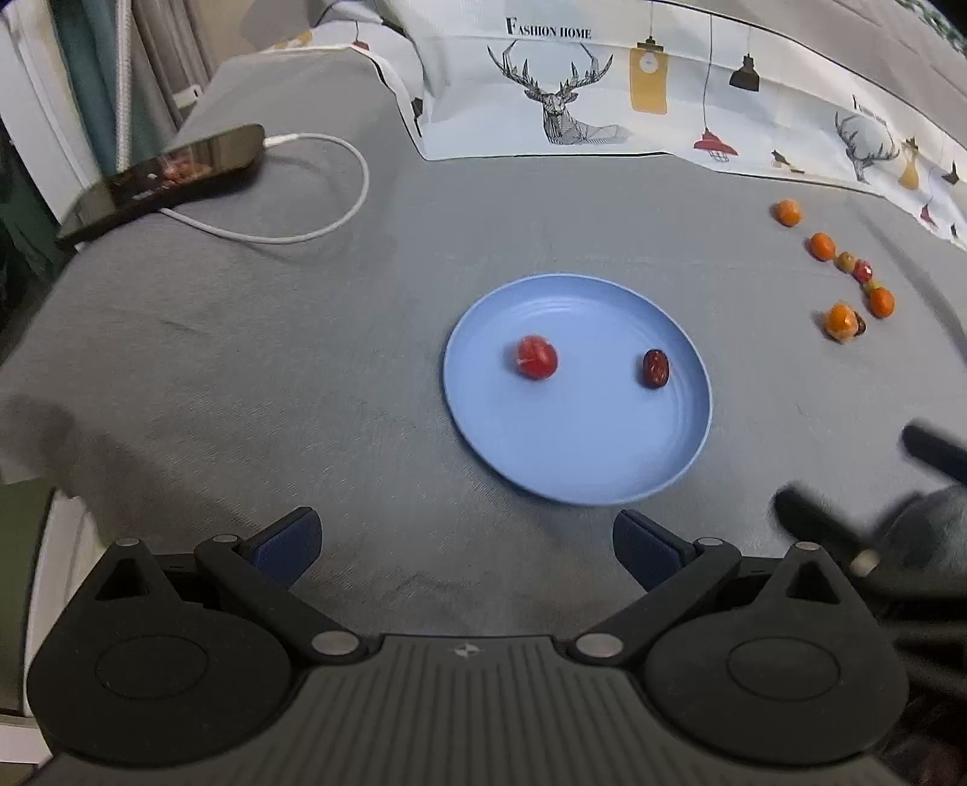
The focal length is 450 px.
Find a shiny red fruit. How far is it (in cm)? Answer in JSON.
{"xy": [535, 353], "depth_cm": 31.6}
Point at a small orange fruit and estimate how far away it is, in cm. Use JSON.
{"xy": [821, 243], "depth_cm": 40.9}
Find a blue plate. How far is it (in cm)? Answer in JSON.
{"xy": [585, 435], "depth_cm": 30.7}
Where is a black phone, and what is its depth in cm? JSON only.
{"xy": [223, 162], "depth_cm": 22.1}
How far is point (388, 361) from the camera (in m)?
0.290
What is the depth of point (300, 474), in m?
0.204
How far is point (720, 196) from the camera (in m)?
0.469
